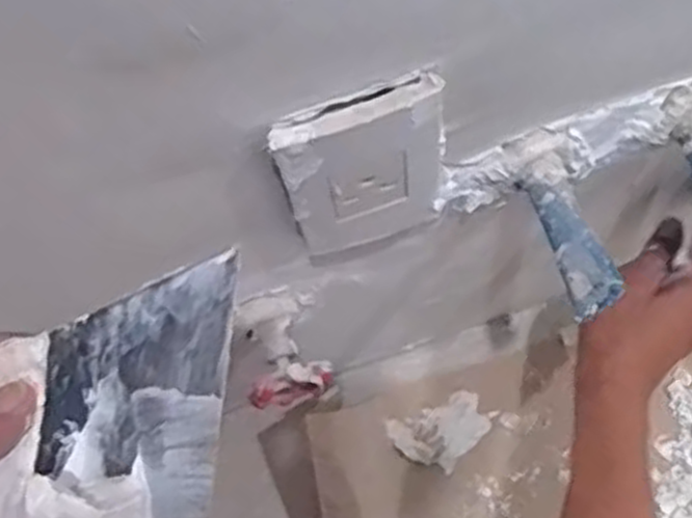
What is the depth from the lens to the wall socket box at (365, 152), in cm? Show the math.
Edges: (267, 145), (444, 86)
Real size across the line of sight ≈ 8.5 cm
Size in pixels = √((444 − 267)² + (145 − 86)²) = 187 px
Focal length ≈ 820 px
Depth = focal length × real size / size in pixels = 820 × 8.5 / 187 = 37.3 cm
